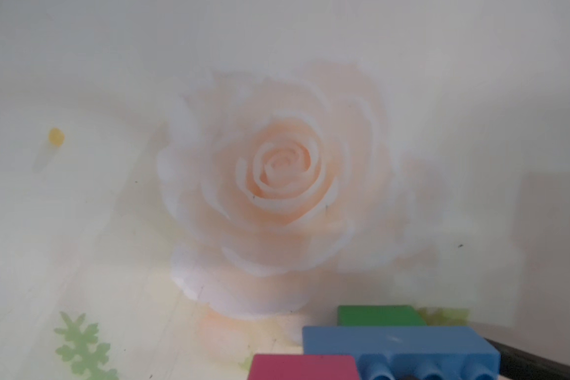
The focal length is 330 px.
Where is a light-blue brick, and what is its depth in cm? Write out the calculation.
Pixel: (449, 356)
Opposite edges: (304, 352), (498, 372)
Size in pixels = √((498 - 304)² + (372 - 352)²) = 195 px
Actual size ≈ 6.5 cm
Depth = focal length × actual size / size in pixels = 330 × 6.5 / 195 = 11.0 cm
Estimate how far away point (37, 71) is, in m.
0.126
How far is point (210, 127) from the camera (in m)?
0.132
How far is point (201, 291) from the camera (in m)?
0.142
